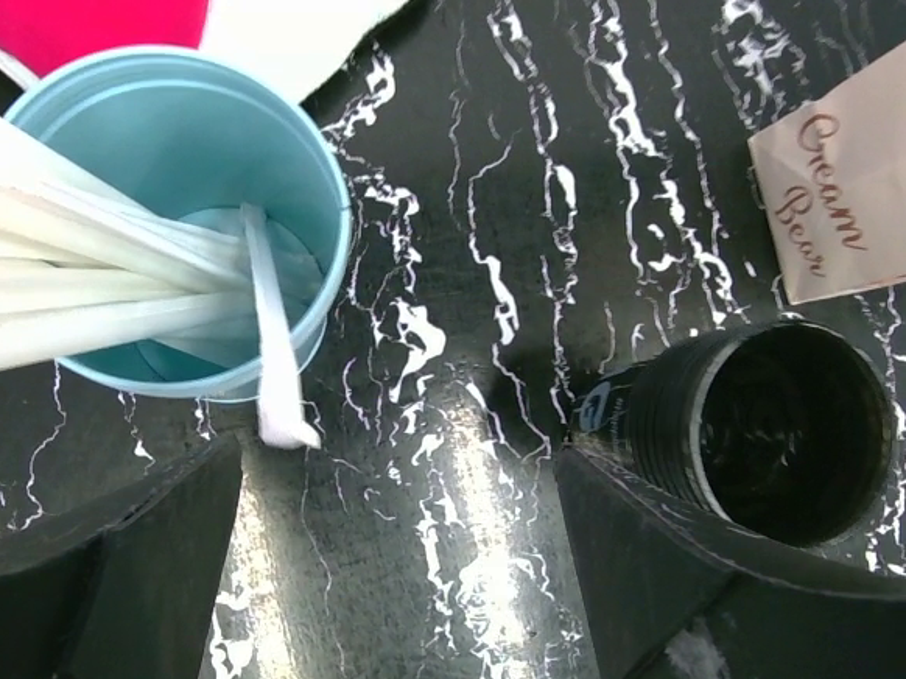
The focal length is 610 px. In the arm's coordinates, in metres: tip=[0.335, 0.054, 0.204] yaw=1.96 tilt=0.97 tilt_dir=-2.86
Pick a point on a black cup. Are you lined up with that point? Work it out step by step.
Black cup: pixel (758, 424)
Going straight down, the gripper lands at: (348, 445)
Offset right in the picture ≈ 0.190 m
Offset up in the picture ≈ 0.013 m
Picture right, in the arm's axes = (cos(yaw), sin(yaw)) = (cos(1.96), sin(1.96)) = (-0.379, 0.925)
Picture up, in the arm's axes = (-sin(yaw), cos(yaw)) = (-0.925, -0.379)
Move = offset right × picture right + offset up × picture up = 0.190 × (-0.379, 0.925) + 0.013 × (-0.925, -0.379) = (-0.084, 0.171) m
New position = tip + move = (0.335, 0.054) + (-0.084, 0.171) = (0.251, 0.225) m
Length of the move = √((-0.084)² + 0.171²) = 0.191 m
Lined up (within 0.02 m)? 0.191 ≥ 0.02, so no
